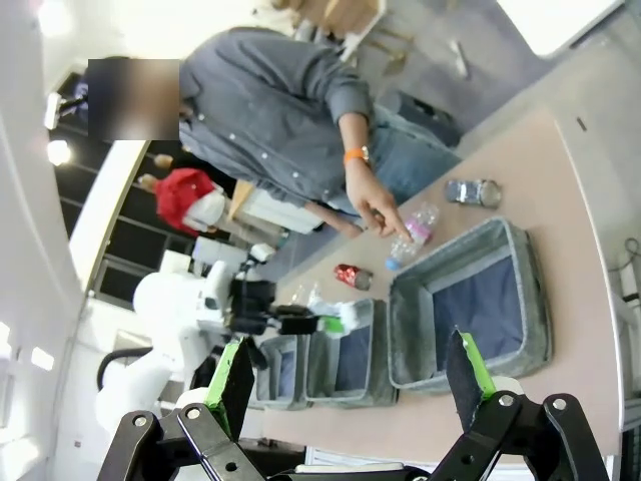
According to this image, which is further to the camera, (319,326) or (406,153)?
(406,153)

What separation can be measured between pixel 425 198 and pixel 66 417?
19.163 ft

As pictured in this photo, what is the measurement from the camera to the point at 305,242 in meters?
3.611

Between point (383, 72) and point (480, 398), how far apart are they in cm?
314.1

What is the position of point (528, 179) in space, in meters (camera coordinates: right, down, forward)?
(0.370, -0.120, 0.569)

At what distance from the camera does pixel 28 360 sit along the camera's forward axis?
2.817 m

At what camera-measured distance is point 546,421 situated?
8.2 cm

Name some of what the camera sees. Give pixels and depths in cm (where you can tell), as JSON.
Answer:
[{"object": "crushed dark can", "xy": [474, 193], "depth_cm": 62.7}, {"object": "bottle", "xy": [415, 233]}]

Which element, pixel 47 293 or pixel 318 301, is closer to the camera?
pixel 318 301

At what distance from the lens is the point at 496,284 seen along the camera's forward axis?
0.570 metres

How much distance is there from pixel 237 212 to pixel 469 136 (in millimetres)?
1926

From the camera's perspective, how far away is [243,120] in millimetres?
875

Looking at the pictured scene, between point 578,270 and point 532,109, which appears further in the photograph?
point 532,109

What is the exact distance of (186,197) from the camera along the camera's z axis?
137.11 inches

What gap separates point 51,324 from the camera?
355.8cm

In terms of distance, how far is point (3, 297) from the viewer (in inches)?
82.64

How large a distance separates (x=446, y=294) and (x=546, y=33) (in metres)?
0.611

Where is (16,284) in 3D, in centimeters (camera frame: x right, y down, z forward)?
(-253.4, 30.2, 233.2)
